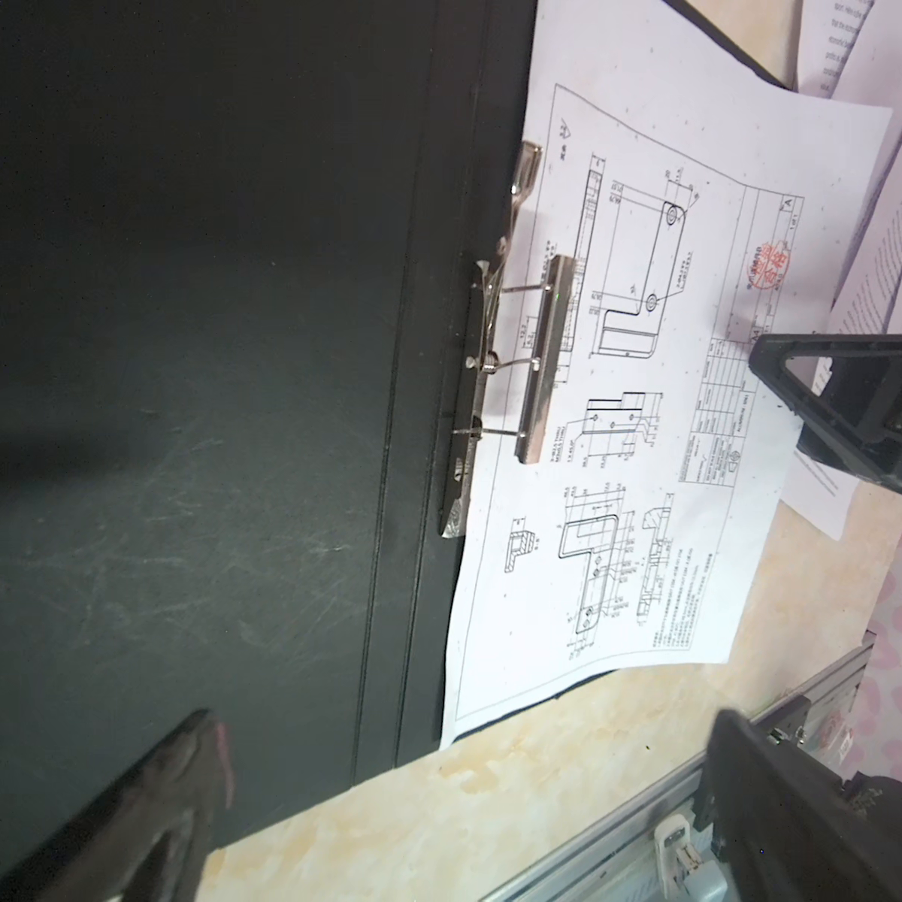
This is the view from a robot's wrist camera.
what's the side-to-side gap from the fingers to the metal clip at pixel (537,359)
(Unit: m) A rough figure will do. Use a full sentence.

The horizontal offset in the image from the tool tip to the metal clip at pixel (537,359) is 0.03 m right.

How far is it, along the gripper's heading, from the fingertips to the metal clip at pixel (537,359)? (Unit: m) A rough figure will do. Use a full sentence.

The gripper's remaining advance to be level with the metal clip at pixel (537,359) is 0.11 m.

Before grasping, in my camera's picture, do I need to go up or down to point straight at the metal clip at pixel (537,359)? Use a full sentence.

From the wrist cam's viewpoint, getting the tool on the metal clip at pixel (537,359) means going up.

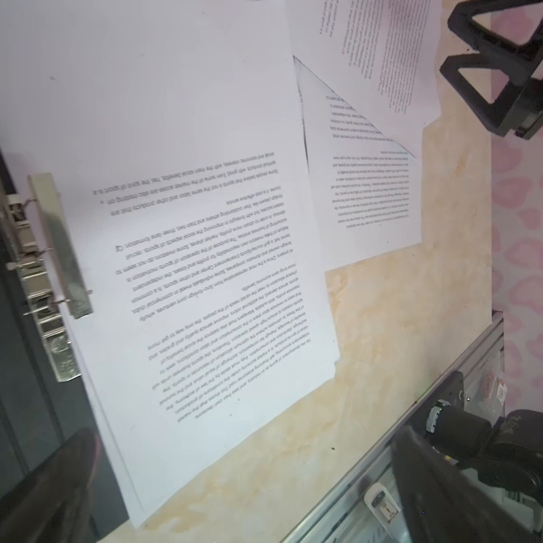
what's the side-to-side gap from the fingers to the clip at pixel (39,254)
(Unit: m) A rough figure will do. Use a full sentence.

The horizontal offset in the image from the tool tip to the clip at pixel (39,254) is 0.10 m left.

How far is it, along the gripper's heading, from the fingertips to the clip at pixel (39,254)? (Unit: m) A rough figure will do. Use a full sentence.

The gripper's remaining advance to be level with the clip at pixel (39,254) is 0.09 m.

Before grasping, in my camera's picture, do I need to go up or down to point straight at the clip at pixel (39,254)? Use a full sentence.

From the wrist cam's viewpoint, getting the tool on the clip at pixel (39,254) means going up.

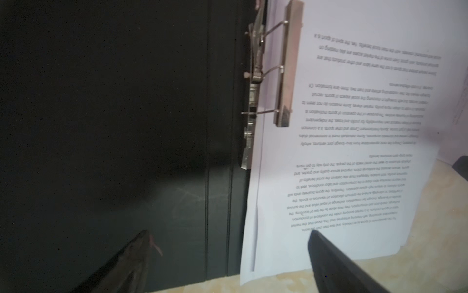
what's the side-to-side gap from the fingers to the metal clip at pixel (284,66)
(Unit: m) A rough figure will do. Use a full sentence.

The horizontal offset in the image from the tool tip to the metal clip at pixel (284,66) is 0.04 m right.

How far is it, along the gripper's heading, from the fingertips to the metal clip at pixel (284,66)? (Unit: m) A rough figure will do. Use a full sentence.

The gripper's remaining advance to be level with the metal clip at pixel (284,66) is 0.05 m.

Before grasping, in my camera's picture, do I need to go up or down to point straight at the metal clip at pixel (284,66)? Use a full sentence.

From the wrist cam's viewpoint, getting the tool on the metal clip at pixel (284,66) means going up.

